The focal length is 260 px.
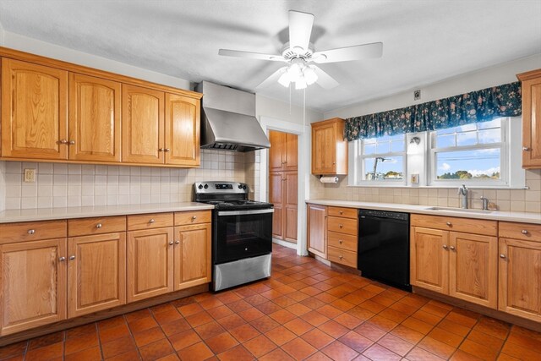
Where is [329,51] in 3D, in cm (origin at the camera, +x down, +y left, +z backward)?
(-93, -43, -188)

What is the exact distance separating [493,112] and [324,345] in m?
2.74

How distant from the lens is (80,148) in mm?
2213

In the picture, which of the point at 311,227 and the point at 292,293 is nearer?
the point at 292,293

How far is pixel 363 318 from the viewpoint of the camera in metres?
2.22

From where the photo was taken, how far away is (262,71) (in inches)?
110

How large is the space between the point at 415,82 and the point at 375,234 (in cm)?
185

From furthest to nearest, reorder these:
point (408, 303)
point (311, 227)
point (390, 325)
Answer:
point (311, 227)
point (408, 303)
point (390, 325)

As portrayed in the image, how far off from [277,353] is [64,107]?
8.25 feet

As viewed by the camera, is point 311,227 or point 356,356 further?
point 311,227

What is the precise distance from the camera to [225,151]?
3.43 m

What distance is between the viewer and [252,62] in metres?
2.60

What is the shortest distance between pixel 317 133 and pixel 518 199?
2.48 metres

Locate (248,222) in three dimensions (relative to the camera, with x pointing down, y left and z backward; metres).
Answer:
(0.47, 0.25, -2.89)

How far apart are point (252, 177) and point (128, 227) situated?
1670mm

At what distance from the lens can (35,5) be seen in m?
1.77

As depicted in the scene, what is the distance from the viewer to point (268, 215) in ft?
10.0

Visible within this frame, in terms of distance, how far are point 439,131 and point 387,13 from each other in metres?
1.87

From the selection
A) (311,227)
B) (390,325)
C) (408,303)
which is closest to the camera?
(390,325)

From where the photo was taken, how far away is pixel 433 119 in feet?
9.91

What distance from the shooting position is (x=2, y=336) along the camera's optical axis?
1752 millimetres

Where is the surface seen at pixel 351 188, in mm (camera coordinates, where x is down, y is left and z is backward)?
(129, -1236, -3959)

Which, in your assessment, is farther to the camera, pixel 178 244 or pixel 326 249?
pixel 326 249
